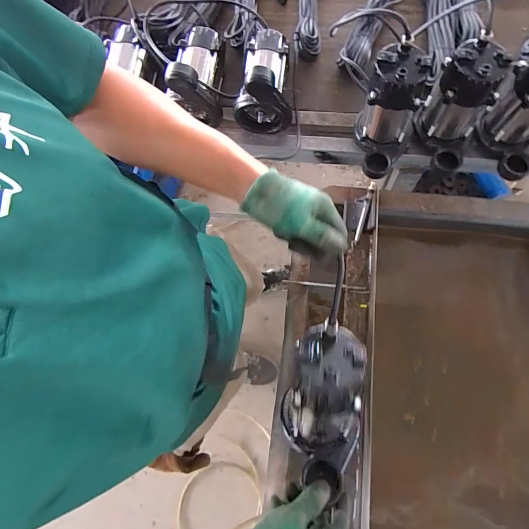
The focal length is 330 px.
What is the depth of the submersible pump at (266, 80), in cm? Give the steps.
Opposite edges: (263, 27), (263, 134)
Physical size ≈ 22.1 cm
Size in the image = 134 − 27 = 107 px
Distance from the camera = focal length × physical size / size in the image = 330 × 22.1 / 107 = 68.2 cm
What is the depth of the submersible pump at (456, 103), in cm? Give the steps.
Opposite edges: (495, 42), (430, 165)
Physical size ≈ 25.7 cm
Size in the image = √((495 − 430)² + (165 − 42)²) = 139 px
Distance from the camera = focal length × physical size / size in the image = 330 × 25.7 / 139 = 61.0 cm
